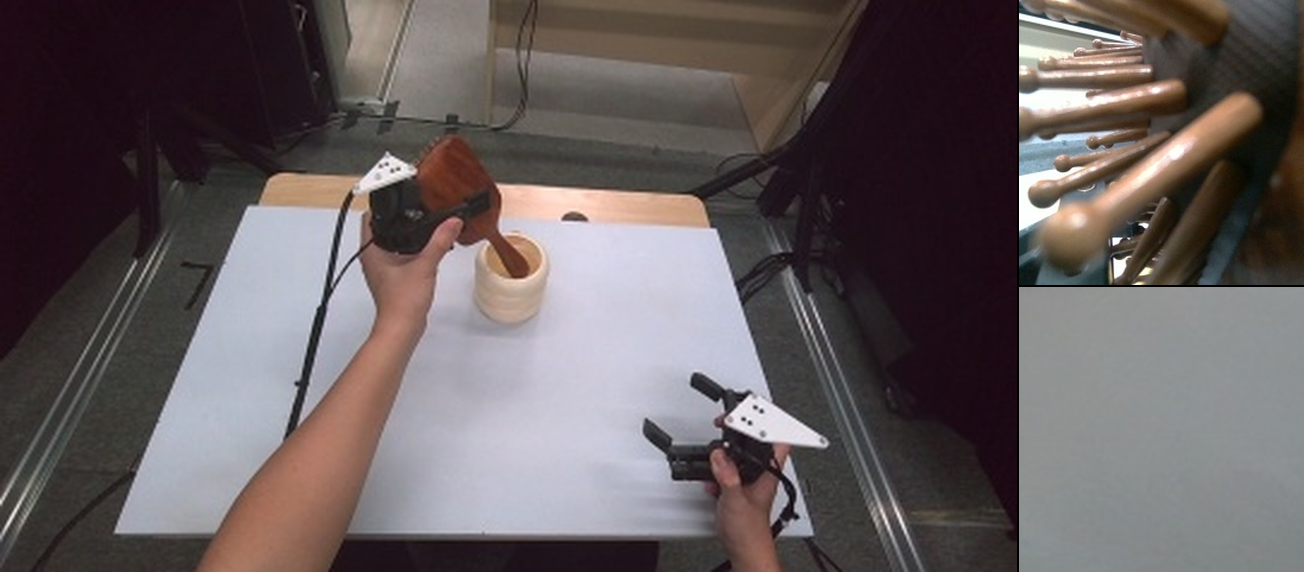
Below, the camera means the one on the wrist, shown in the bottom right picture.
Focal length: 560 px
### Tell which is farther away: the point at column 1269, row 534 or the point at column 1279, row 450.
point at column 1279, row 450

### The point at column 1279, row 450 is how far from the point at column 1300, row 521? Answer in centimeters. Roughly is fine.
3

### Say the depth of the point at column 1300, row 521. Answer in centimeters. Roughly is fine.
18

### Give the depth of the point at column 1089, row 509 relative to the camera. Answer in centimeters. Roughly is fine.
17

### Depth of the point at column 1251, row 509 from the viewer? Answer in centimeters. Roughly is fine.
19

